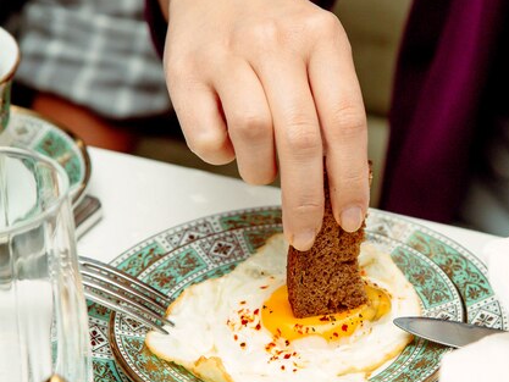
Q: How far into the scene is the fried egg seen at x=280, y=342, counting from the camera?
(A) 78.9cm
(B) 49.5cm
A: (A) 78.9cm
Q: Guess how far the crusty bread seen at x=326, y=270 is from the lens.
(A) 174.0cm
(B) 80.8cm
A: (B) 80.8cm
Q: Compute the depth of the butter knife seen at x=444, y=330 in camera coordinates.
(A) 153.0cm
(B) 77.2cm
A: (B) 77.2cm
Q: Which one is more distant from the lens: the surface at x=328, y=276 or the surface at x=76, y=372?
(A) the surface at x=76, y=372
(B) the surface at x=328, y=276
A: (B) the surface at x=328, y=276
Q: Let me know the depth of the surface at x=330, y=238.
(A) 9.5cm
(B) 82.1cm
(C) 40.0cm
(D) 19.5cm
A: (B) 82.1cm
